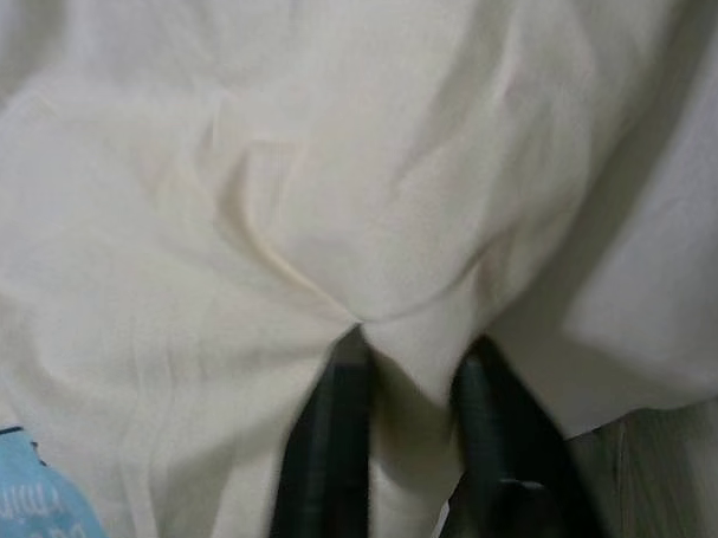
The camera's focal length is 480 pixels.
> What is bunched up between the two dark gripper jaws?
A fold of cream cloth is bunched up between the jaws.
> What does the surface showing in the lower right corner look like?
Greyish wood grain
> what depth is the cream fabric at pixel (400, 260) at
The cream fabric at pixel (400, 260) sits 8.4 cm from the camera.
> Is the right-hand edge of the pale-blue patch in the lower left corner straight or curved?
The right-hand edge of the patch is curved.
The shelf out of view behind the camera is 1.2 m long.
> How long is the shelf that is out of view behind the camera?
1.2 m
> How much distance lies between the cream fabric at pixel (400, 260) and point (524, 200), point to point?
The Euclidean distance from the cream fabric at pixel (400, 260) to point (524, 200) measures 2.4 cm.
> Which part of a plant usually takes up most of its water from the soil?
The roots
